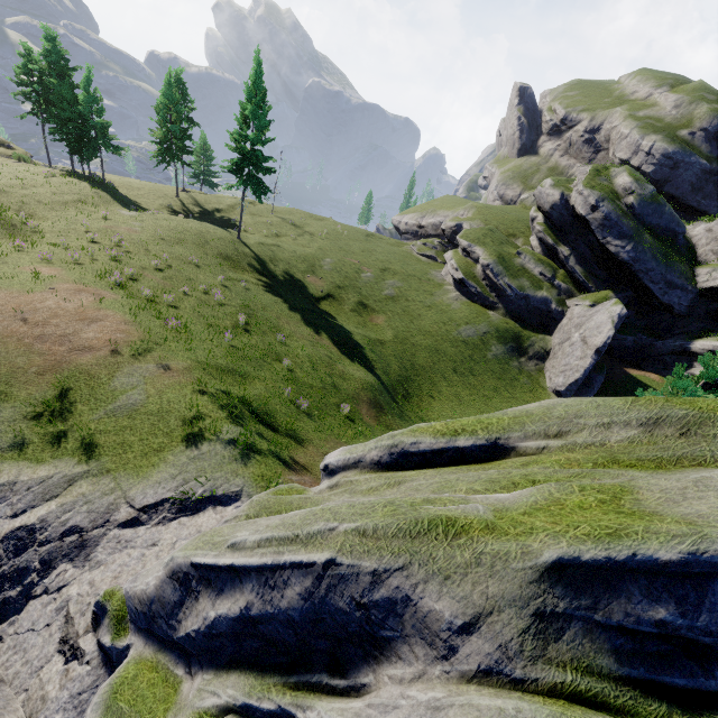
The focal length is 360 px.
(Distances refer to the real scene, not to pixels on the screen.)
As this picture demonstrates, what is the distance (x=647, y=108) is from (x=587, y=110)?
8.02 m

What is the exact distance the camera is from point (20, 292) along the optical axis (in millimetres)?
16891

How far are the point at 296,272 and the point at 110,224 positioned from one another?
616 inches

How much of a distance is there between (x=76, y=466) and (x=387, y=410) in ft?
55.5

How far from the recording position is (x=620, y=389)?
103 ft

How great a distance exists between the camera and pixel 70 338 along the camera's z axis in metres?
14.7

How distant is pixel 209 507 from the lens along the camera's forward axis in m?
9.94

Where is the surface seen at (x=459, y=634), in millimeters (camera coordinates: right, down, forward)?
(861, 2363, 3080)

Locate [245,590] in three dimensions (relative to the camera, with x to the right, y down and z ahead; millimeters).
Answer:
(-1435, 2919, 4523)

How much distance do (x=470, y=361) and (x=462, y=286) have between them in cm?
1086

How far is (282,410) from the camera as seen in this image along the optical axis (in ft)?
54.3

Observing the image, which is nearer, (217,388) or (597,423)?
(597,423)

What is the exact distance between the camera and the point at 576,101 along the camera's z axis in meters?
60.4

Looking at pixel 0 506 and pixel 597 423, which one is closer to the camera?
pixel 597 423

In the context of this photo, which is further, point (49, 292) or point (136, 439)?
point (49, 292)

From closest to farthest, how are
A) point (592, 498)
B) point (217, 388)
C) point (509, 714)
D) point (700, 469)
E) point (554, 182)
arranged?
point (509, 714) → point (592, 498) → point (700, 469) → point (217, 388) → point (554, 182)

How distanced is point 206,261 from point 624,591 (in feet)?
106

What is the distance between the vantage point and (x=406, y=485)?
5.04 metres

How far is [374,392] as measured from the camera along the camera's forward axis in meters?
24.5

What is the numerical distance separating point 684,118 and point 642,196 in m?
30.1

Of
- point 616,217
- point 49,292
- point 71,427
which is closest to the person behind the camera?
point 71,427

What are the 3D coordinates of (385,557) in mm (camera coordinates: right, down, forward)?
(262, 1970, 3572)

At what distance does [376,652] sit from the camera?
11.8 ft
